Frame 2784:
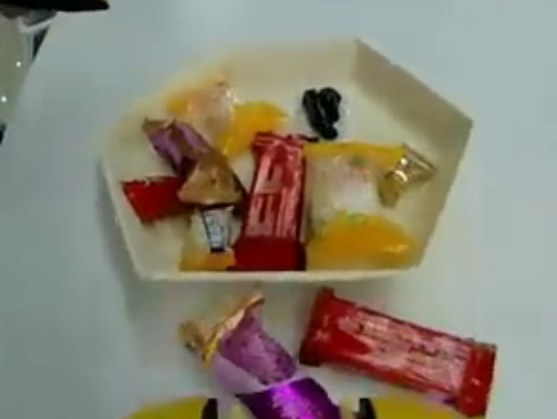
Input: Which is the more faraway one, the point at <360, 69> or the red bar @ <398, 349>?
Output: The point at <360, 69>
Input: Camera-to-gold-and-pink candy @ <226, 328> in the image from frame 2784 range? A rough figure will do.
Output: ~15 cm
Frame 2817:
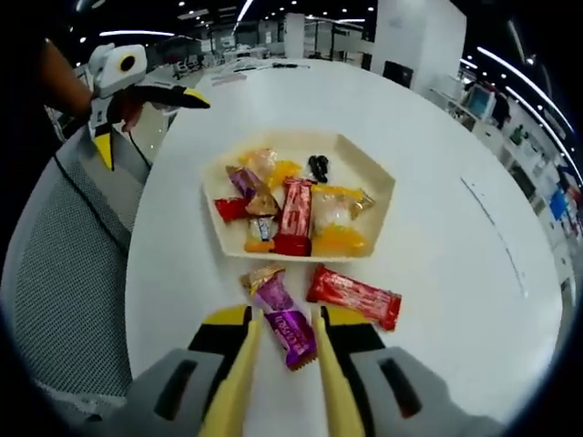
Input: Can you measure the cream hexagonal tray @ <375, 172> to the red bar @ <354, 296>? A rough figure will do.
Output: ~15 cm
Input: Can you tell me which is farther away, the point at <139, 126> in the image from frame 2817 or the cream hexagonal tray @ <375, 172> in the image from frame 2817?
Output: The point at <139, 126> in the image from frame 2817
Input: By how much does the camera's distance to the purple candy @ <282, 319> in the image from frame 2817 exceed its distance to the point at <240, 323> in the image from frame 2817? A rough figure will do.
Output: ~4 cm
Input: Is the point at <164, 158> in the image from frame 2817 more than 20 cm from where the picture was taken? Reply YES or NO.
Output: YES
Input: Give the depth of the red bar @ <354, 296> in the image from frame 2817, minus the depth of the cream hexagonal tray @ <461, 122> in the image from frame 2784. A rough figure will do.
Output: -7 cm
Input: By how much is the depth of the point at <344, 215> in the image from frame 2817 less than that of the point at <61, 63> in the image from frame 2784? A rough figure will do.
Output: 21 cm
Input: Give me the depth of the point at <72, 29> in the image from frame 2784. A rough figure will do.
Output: ~44 cm
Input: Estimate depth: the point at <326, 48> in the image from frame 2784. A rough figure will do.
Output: ~28 cm
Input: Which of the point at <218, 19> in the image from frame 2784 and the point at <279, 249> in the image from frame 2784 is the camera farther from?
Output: The point at <218, 19> in the image from frame 2784
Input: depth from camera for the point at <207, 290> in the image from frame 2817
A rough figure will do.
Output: ~16 cm
